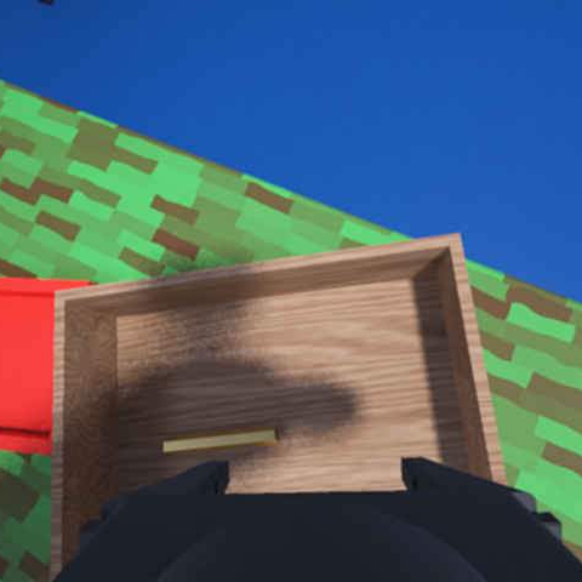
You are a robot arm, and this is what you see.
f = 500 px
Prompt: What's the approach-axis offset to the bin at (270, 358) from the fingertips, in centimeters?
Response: about 11.3 cm

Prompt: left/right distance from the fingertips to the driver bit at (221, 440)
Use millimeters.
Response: left 47 mm

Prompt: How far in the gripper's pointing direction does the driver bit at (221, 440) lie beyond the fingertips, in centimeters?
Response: about 9.9 cm

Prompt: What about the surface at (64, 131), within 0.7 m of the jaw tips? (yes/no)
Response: yes

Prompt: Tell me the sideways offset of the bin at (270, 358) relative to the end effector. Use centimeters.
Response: left 2.2 cm

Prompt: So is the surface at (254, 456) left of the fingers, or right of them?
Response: left

